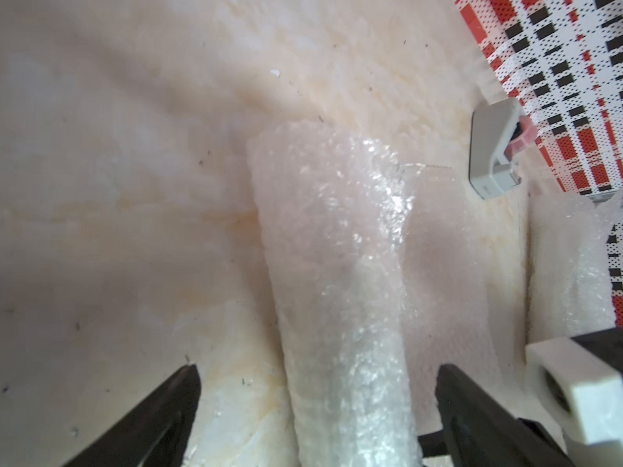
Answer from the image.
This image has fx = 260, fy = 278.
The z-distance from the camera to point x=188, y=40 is 14.7 centimeters.
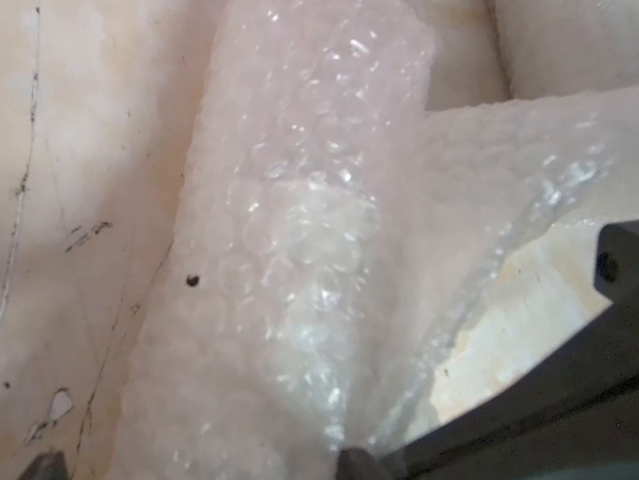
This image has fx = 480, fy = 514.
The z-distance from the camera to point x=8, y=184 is 11.7 centimeters.
